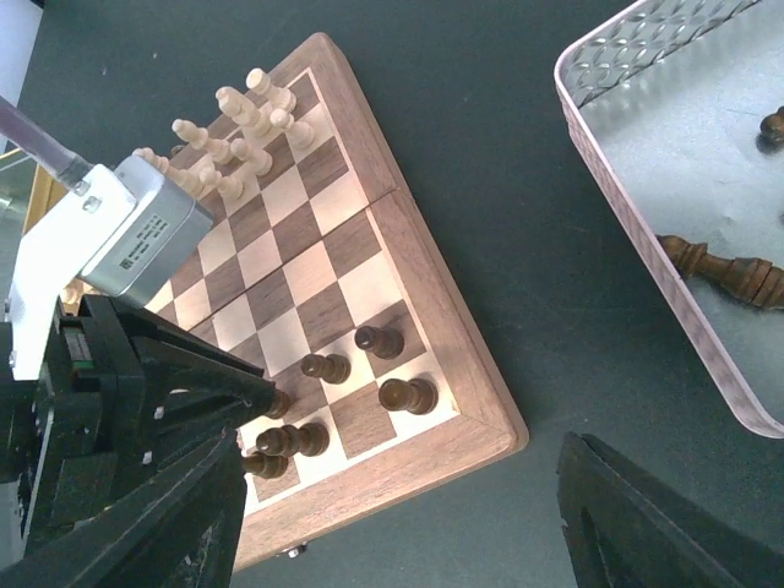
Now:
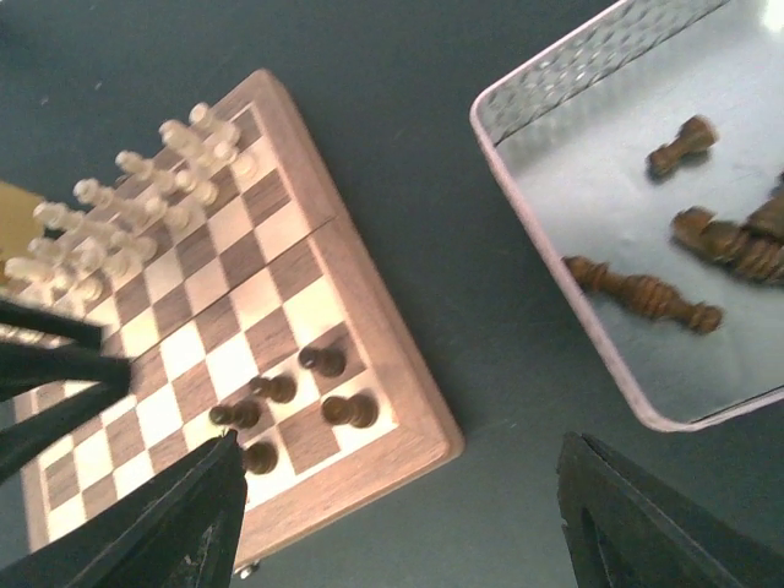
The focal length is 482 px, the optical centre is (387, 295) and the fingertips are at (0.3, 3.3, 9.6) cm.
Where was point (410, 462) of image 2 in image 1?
[472, 453]
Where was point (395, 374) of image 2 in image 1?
[456, 358]
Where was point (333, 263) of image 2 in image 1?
[392, 238]
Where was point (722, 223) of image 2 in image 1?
out of view
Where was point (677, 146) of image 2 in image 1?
out of view
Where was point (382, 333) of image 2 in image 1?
[444, 314]
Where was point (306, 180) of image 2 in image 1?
[365, 149]
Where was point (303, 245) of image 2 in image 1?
[360, 218]
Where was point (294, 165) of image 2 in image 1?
[353, 134]
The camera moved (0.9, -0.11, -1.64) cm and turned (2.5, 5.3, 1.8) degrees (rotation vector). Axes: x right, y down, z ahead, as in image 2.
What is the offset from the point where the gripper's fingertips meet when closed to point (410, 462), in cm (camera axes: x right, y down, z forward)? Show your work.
In image 1: (472, 453)
Lens distortion: small
With the camera's turn undone = (472, 453) rotated by (-2.5, -5.3, -1.8) degrees = (433, 472)
Disparity in x = 433 - 410 = 23 px
Pixels from centre = 433 - 387 = 46 px
Depth = (focal length * move right - pixels from centre * move ahead) / disparity = (482 * 0.9 - 46 * (-1.64)) / 23 = (433.8 - (-75.44)) / 23 = 509.24 / 23 = 22.1 cm
Right of the camera = (x - centre x) * depth / focal length = (410 - 387) * 22.1 / 482 = 1.1 cm
Down from the camera = (y - centre y) * depth / focal length = (462 - 295) * 22.1 / 482 = 7.7 cm
From the fingertips = (right, down, depth) - fingertips = (1.1, 7.7, 22.1) - (0.3, 3.3, 9.6) = (0.8, 4.4, 12.5) cm
Is that point where the fingertips would close? no
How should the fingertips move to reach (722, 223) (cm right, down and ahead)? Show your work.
In image 1: out of view, so can't triangulate
Depth by eye ≈ 20.0 cm
Right of the camera ≈ 14.1 cm
Down from the camera ≈ -3.0 cm
From the fingertips = (right, down, depth) - fingertips = (14.1, -3.0, 20.0) - (0.3, 3.3, 9.6) = (13.8, -6.3, 10.4) cm
Is that point where the fingertips would close? no
